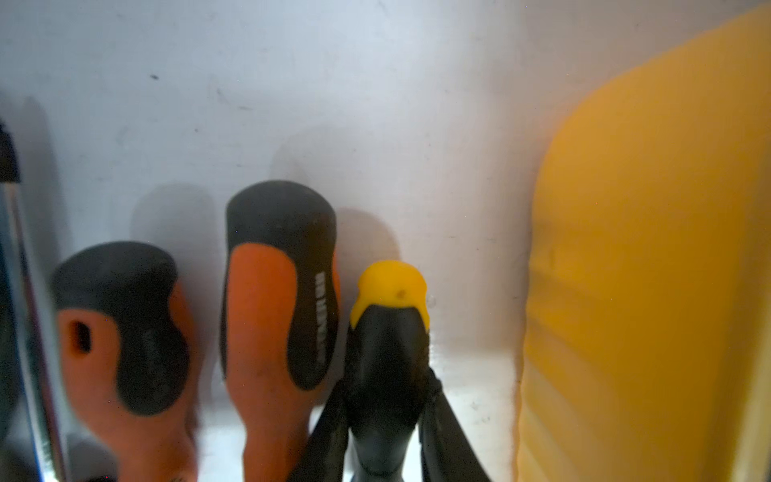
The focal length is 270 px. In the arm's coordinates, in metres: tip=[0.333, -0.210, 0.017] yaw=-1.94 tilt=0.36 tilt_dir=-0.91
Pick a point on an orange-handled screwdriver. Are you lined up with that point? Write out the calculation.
Orange-handled screwdriver: pixel (282, 285)
Going straight down, the gripper lands at: (383, 389)
Offset right in the image ≈ -0.028 m
Offset up in the image ≈ 0.046 m
Image right, in the arm's axes = (cos(yaw), sin(yaw)) = (cos(-1.94), sin(-1.94)) = (-0.361, -0.933)
Image up, in the arm's axes = (-sin(yaw), cos(yaw)) = (0.933, -0.361)
Move = offset right × image right + offset up × image up = -0.028 × (-0.361, -0.933) + 0.046 × (0.933, -0.361) = (0.053, 0.010) m
New position = tip + move = (0.333, -0.210) + (0.053, 0.010) = (0.386, -0.200) m
Length of the move = √(0.053² + 0.010²) = 0.054 m
Lined up (within 0.02 m)? 0.054 ≥ 0.02, so no
